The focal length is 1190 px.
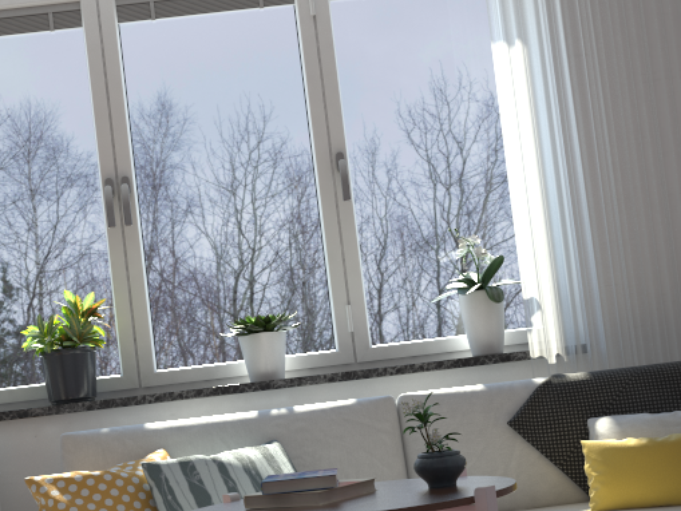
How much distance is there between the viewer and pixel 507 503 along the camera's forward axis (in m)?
3.51

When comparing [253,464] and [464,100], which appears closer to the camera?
[253,464]

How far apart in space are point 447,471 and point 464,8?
263 cm

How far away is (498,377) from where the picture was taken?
157 inches

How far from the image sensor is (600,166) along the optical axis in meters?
4.03

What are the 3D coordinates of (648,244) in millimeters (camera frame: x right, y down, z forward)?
(1006, -33, 3984)

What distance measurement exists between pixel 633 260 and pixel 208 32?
1.68 m

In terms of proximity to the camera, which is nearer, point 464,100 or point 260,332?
point 260,332

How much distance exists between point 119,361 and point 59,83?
40.1 inches

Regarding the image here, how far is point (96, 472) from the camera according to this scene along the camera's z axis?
3242 millimetres

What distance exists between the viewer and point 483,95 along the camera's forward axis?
436 cm

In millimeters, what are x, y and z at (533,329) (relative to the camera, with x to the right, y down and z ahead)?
(632, 246, 3946)

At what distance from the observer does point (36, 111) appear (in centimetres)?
422

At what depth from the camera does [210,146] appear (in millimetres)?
4254

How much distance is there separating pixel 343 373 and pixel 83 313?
2.94 feet

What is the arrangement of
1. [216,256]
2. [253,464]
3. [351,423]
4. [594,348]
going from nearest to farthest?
[253,464] → [351,423] → [594,348] → [216,256]

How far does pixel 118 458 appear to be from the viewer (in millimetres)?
3484

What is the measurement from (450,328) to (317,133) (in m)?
0.84

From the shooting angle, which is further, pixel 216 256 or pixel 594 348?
pixel 216 256

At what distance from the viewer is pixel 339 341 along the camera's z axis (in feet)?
13.7

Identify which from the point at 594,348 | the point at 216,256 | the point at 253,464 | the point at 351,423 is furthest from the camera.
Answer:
the point at 216,256

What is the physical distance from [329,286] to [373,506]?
2.30 metres

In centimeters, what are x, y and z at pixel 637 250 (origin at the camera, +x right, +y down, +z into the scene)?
(97, -1, 398)
